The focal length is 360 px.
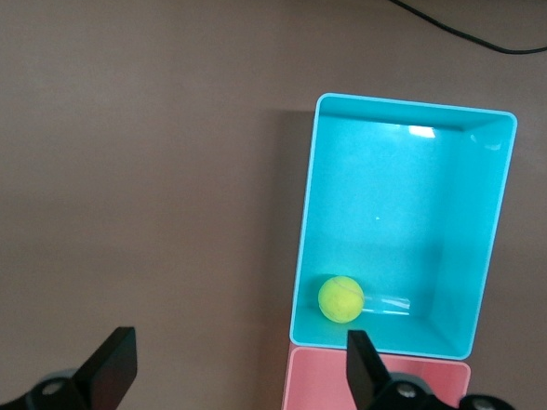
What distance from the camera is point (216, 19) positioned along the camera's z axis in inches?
19.75

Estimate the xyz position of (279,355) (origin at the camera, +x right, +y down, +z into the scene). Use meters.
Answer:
(0.010, 0.242, 0.575)

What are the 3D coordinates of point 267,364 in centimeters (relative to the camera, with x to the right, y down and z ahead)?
(-1.0, 25.8, 57.7)

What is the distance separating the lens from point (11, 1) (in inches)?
19.50

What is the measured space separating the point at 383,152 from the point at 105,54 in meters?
0.425

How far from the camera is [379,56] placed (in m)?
0.511

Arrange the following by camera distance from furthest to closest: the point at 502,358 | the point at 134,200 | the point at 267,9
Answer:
the point at 502,358 > the point at 134,200 > the point at 267,9

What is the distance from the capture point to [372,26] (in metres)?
0.505

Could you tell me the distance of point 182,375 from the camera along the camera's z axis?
0.578 meters

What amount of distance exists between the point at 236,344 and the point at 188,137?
0.332 metres

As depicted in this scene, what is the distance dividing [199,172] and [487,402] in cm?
47.7

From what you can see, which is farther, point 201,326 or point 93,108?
point 201,326

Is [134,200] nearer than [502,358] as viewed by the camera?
Yes

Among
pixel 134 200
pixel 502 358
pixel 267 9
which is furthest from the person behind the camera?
pixel 502 358

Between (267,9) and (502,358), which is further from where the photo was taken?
(502,358)

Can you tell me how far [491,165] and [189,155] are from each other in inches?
16.05

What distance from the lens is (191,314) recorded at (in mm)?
563

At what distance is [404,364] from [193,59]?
1.875 ft

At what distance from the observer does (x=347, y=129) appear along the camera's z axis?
526mm

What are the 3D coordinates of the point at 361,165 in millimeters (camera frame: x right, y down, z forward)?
(130, -59, 534)

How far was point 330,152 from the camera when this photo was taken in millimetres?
531

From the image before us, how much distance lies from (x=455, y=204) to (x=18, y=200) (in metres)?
0.654

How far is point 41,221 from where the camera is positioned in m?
0.540
